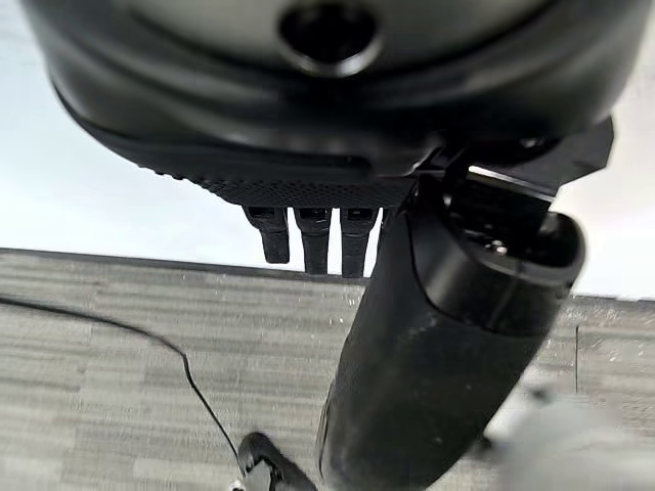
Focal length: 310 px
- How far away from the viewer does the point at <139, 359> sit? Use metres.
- 0.607 m
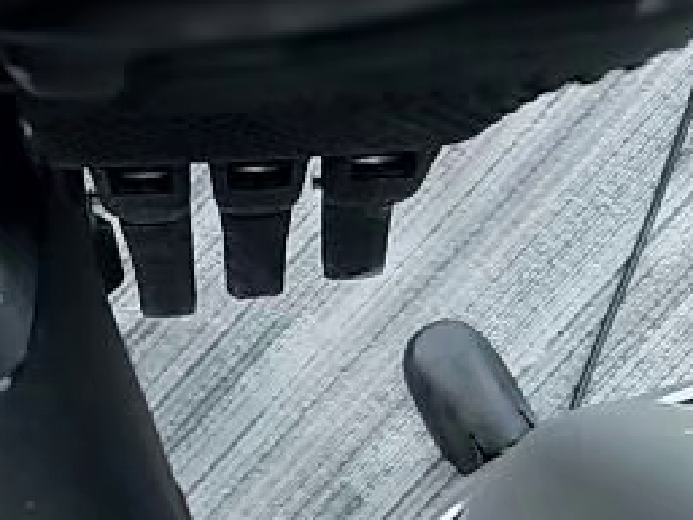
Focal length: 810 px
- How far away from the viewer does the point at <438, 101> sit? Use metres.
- 0.066 m
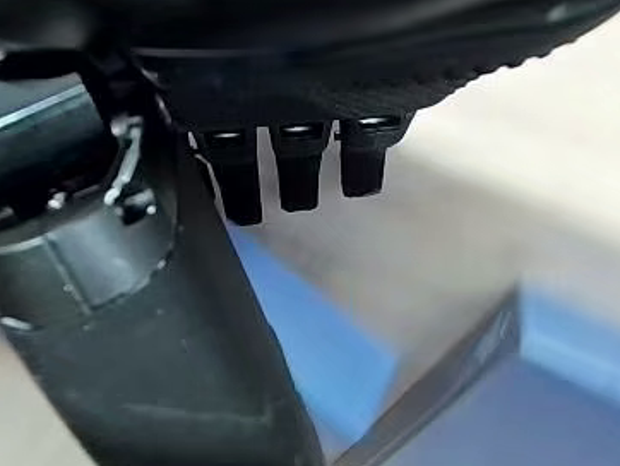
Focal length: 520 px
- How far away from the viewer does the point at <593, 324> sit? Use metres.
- 0.183 m
